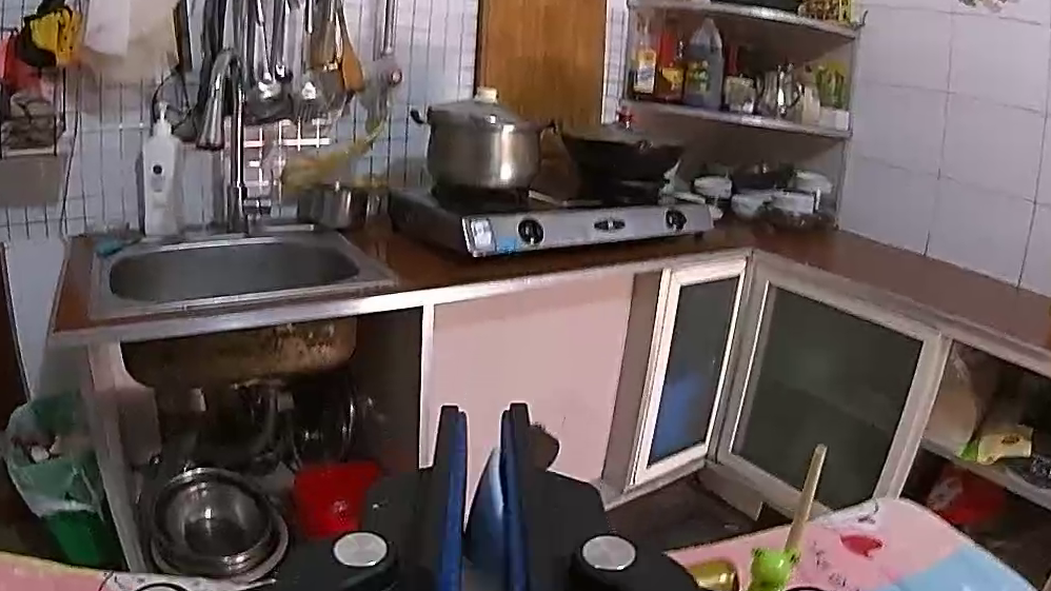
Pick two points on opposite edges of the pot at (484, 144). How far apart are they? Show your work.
Real span ≈ 26.2 cm
Opposite edges: (426, 162), (546, 125)
Span in pixels = sqrt((546 - 426)^2 + (162 - 125)^2) = 126 px
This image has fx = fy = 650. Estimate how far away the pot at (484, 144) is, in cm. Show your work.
Distance from the camera = focal length * real span / span in pixels = 650 * 26.2 / 126 = 135.2 cm
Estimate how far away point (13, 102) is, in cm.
97.4
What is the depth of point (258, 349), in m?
1.034
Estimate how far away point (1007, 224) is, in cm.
139.4
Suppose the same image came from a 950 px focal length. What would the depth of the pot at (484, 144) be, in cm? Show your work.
Distance from the camera = focal length * real span / span in pixels = 950 * 26.2 / 126 = 197.5 cm
